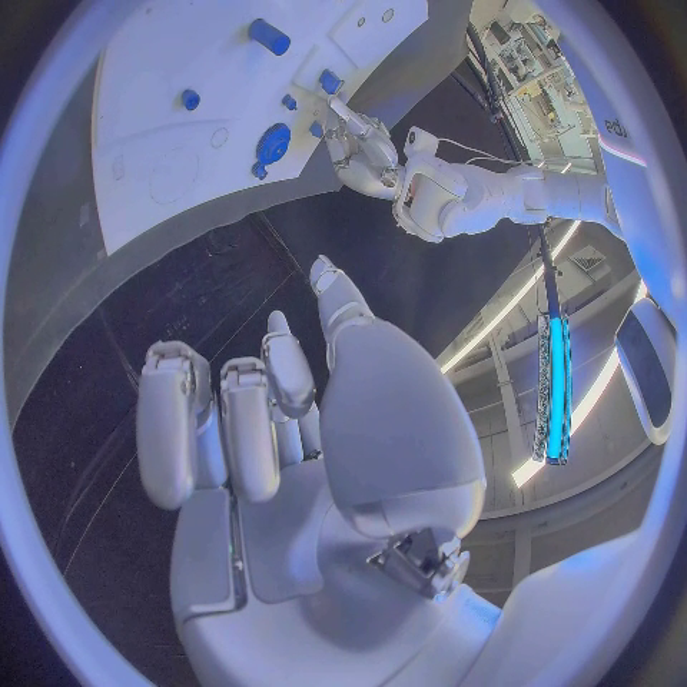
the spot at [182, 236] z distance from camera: 23 cm
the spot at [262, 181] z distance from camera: 30 cm
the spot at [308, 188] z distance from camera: 51 cm
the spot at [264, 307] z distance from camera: 90 cm
